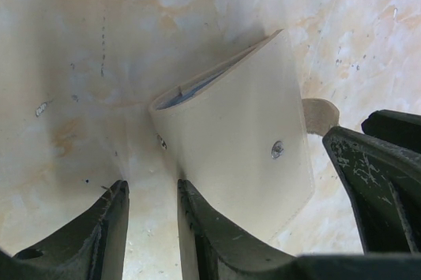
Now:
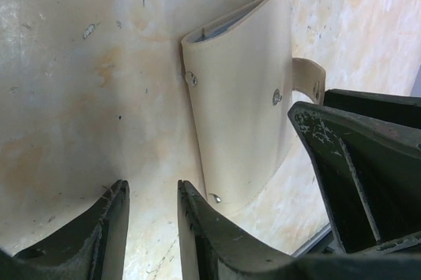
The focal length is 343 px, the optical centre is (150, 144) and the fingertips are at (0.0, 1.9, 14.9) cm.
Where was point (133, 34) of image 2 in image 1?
[93, 104]
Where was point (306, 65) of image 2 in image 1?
[322, 106]
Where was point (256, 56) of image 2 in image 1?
[249, 108]
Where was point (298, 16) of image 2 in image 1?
[319, 52]
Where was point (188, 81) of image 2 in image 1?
[160, 144]
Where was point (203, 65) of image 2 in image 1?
[175, 128]
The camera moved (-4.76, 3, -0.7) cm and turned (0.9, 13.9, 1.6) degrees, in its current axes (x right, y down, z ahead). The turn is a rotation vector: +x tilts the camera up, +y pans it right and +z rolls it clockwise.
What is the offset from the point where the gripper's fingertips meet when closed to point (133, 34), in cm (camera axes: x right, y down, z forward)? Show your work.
In image 1: (93, 104)
Lens distortion: small
With the camera's turn undone = (93, 104) rotated by (-0.9, -13.9, -1.6) degrees = (1, 110)
Parallax in x = 1 - 133 = -132 px
Pixels from centre = 1 - 150 = -149 px
Depth = (focal length × move right - pixels from centre × move ahead) / parallax = (343 × (-4.76) - (-149) × (-0.7)) / (-132) = (-1632.68 - 104.3) / (-132) = -1736.98 / (-132) = 13.2 cm
Right of the camera = (x - centre x) × depth / focal length = (133 - 150) × 13.2 / 343 = -0.7 cm
Down from the camera = (y - centre y) × depth / focal length = (34 - 144) × 13.2 / 343 = -4.2 cm
Offset = (right, down, depth) - fingertips = (-0.7, -4.2, 13.2) - (0.0, 1.9, 14.9) = (-0.7, -6.1, -1.7) cm
Would closing now pinch that exact spot? no
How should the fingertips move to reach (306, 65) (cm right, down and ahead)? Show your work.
In image 1: (322, 106)
Lens distortion: small
With the camera's turn undone = (322, 106) rotated by (-0.9, -13.9, -1.6) degrees = (226, 111)
Parallax in x = 226 - 306 = -80 px
Pixels from centre = 226 - 150 = 76 px
Depth = (focal length × move right - pixels from centre × move ahead) / parallax = (343 × (-4.76) - 76 × (-0.7)) / (-80) = (-1632.68 - (-53.2)) / (-80) = -1579.48 / (-80) = 19.7 cm
Right of the camera = (x - centre x) × depth / focal length = (306 - 150) × 19.7 / 343 = 9.0 cm
Down from the camera = (y - centre y) × depth / focal length = (65 - 144) × 19.7 / 343 = -4.5 cm
Offset = (right, down, depth) - fingertips = (9.0, -4.5, 19.7) - (0.0, 1.9, 14.9) = (9.0, -6.4, 4.8) cm
Would closing now pinch that exact spot? no
